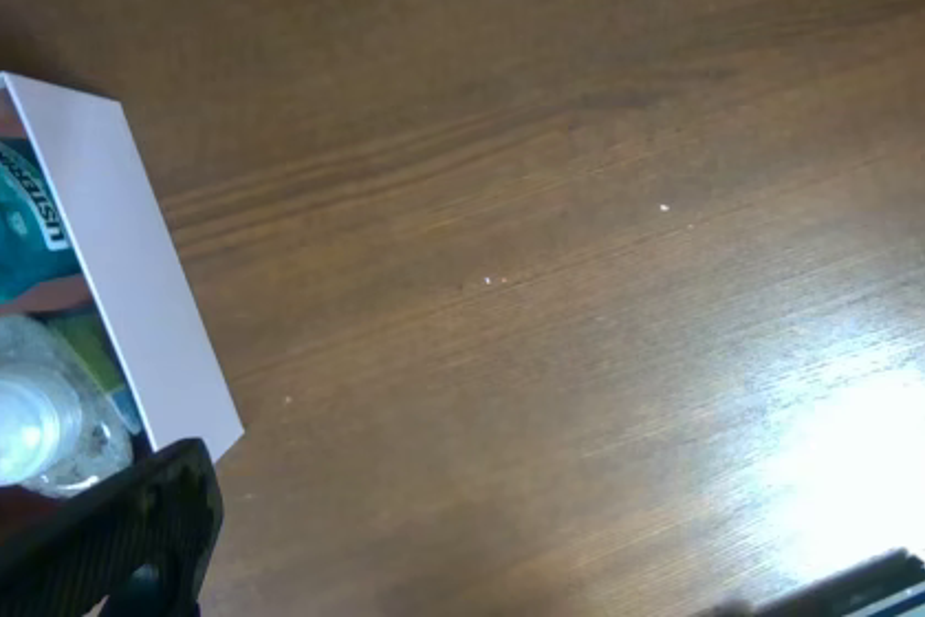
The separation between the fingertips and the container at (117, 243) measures 308mm.
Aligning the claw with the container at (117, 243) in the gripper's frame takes 205mm left and 75mm down.
